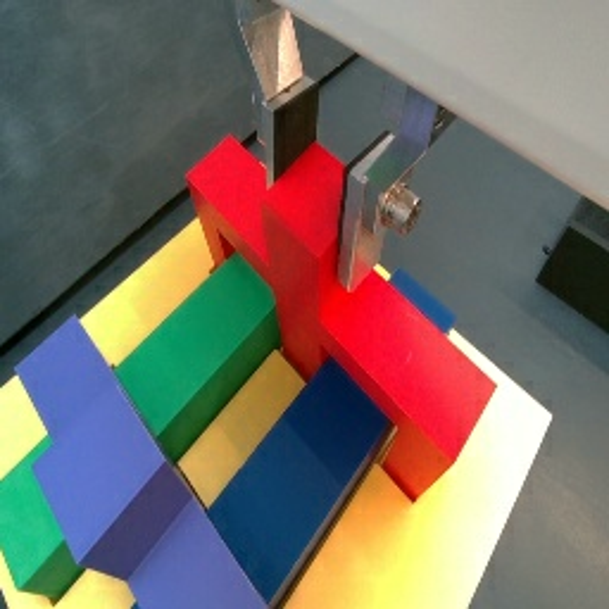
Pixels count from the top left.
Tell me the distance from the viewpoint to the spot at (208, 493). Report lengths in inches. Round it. It's about 7 inches away.
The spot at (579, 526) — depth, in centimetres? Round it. It's roughly 22 centimetres from the lens.
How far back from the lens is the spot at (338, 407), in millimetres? Approximately 168 millimetres.
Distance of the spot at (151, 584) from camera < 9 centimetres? no
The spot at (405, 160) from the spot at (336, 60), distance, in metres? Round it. They're about 0.38 metres apart.
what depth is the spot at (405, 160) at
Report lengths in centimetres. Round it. Somewhere near 11 centimetres.
